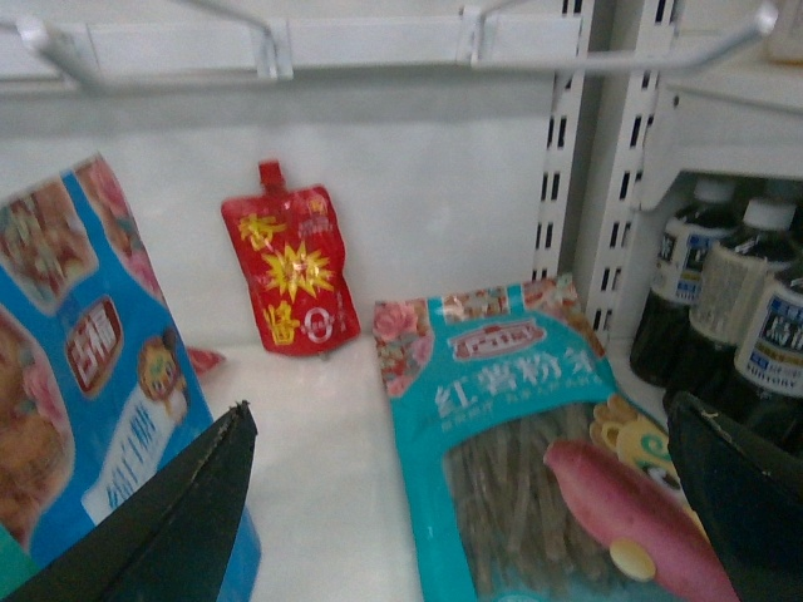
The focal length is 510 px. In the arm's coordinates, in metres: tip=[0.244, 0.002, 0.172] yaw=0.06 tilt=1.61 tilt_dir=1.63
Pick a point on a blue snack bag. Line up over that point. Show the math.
Blue snack bag: at (87, 375)
Where the gripper would land: below the image
Gap right in the image ≈ -0.129 m
Gap up in the image ≈ 0.074 m
Image right, in the arm's axes = (cos(yaw), sin(yaw)) = (cos(0.06), sin(0.06)) = (0.998, 0.060)
Image up, in the arm's axes = (-sin(yaw), cos(yaw)) = (-0.060, 0.998)
Move = gap right · image right + gap up · image up = -0.129 · (0.998, 0.060) + 0.074 · (-0.060, 0.998) = (-0.133, 0.066) m
Goal = tip + move = (0.244, 0.002) + (-0.133, 0.066) = (0.111, 0.068) m
Length of the move = √((-0.133)² + 0.066²) = 0.148 m
Lined up to begin with (within 0.02 m)? 0.148 ≥ 0.02, so no
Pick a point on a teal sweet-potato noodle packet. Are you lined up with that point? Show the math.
Teal sweet-potato noodle packet: at (527, 438)
Where the gripper would land: below the image
Gap right in the image ≈ 0.061 m
Gap up in the image ≈ 0.166 m
Image right, in the arm's axes = (cos(yaw), sin(yaw)) = (cos(0.06), sin(0.06)) = (0.998, 0.060)
Image up, in the arm's axes = (-sin(yaw), cos(yaw)) = (-0.060, 0.998)
Move = gap right · image right + gap up · image up = 0.061 · (0.998, 0.060) + 0.166 · (-0.060, 0.998) = (0.051, 0.169) m
Goal = tip + move = (0.244, 0.002) + (0.051, 0.169) = (0.295, 0.171) m
Length of the move = √(0.051² + 0.169²) = 0.177 m
Lined up (within 0.02 m)? 0.177 ≥ 0.02, so no
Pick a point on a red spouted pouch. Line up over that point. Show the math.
Red spouted pouch: at (290, 269)
Where the gripper would land: below the image
Gap right in the image ≈ -0.119 m
Gap up in the image ≈ 0.336 m
Image right, in the arm's axes = (cos(yaw), sin(yaw)) = (cos(0.06), sin(0.06)) = (0.998, 0.060)
Image up, in the arm's axes = (-sin(yaw), cos(yaw)) = (-0.060, 0.998)
Move = gap right · image right + gap up · image up = -0.119 · (0.998, 0.060) + 0.336 · (-0.060, 0.998) = (-0.139, 0.328) m
Goal = tip + move = (0.244, 0.002) + (-0.139, 0.328) = (0.105, 0.330) m
Length of the move = √((-0.139)² + 0.328²) = 0.356 m
Lined up to begin with (within 0.02 m)? 0.356 ≥ 0.02, so no
